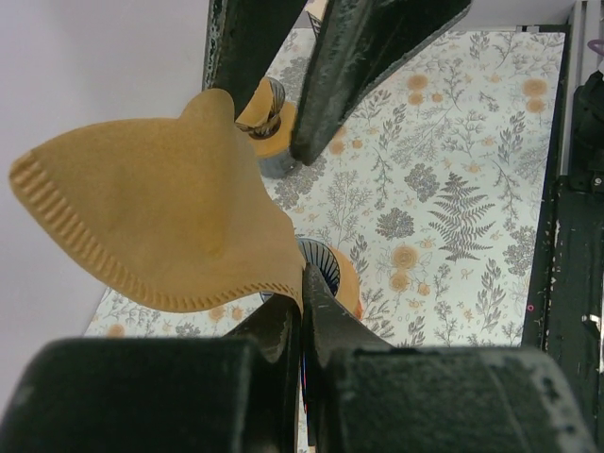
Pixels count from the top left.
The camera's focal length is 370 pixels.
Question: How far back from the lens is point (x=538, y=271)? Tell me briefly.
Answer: Around 0.533 m.

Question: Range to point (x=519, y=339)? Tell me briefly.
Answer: 0.502 m.

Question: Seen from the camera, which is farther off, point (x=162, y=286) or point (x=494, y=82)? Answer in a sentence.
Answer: Point (x=494, y=82) is farther.

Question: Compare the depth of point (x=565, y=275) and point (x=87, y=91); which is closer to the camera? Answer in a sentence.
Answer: The nearer one is point (x=565, y=275).

